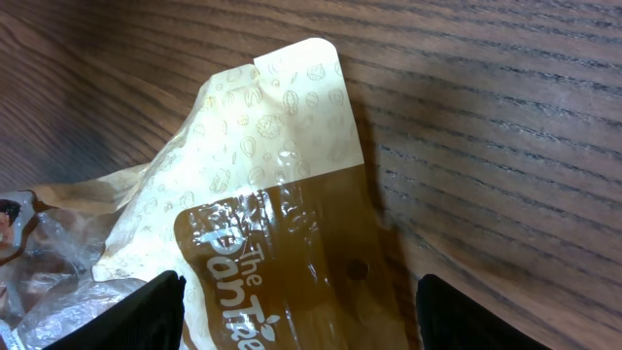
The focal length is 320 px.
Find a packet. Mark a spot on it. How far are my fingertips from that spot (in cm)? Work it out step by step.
Where the fingertips would meet: pixel (307, 289), depth ≈ 9.5 cm
Packet: pixel (247, 215), depth ≈ 10.0 cm
Ahead = object depth - fingertip depth = 10.0 - 9.5 = 0.5 cm
Right of the fingertips ≈ -1.9 cm
Down from the fingertips ≈ -2.2 cm
Total distance = √(ahead² + right² + down²) = √(0.5² + (-1.9)² + (-2.2)²) = 2.9 cm
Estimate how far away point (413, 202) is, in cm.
11.5
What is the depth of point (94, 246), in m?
0.151
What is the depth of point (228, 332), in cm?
10.5
